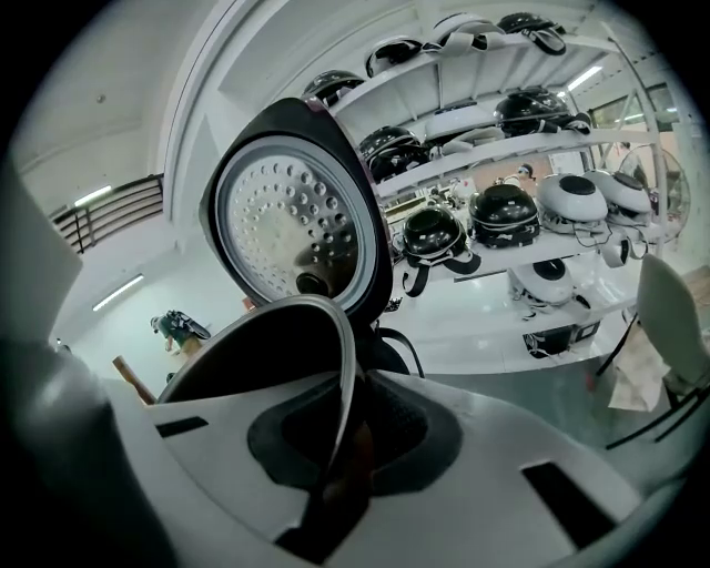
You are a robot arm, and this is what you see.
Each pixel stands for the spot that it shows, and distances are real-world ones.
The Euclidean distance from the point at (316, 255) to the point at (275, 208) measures 7.1 centimetres.
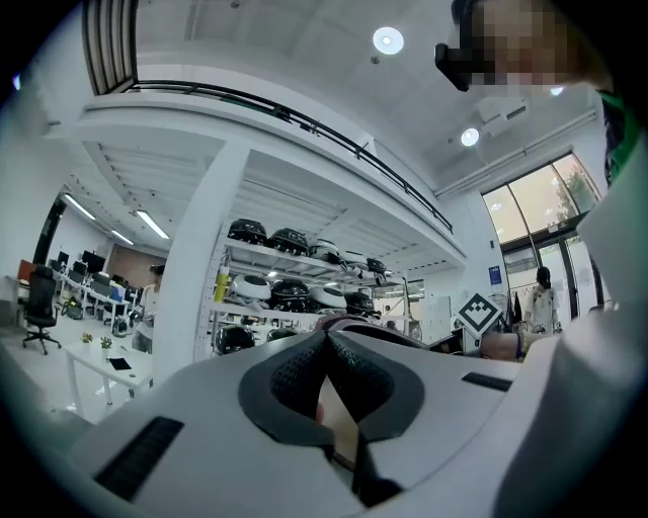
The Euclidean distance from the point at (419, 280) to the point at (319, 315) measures 535.3 centimetres.
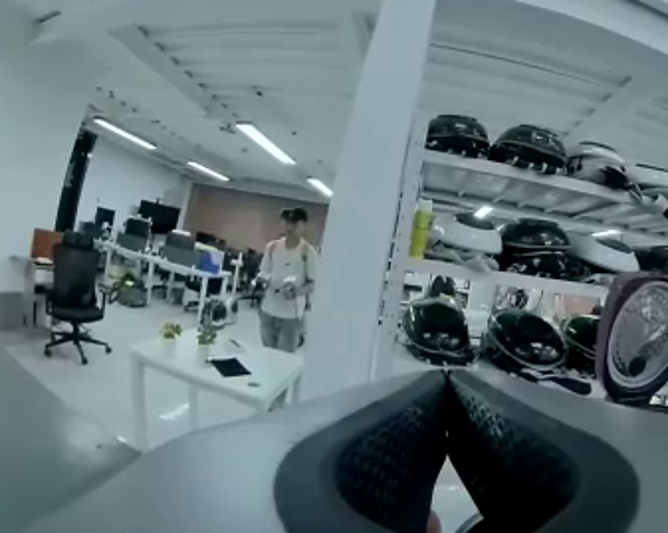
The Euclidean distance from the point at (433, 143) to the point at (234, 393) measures 138.4 centimetres.
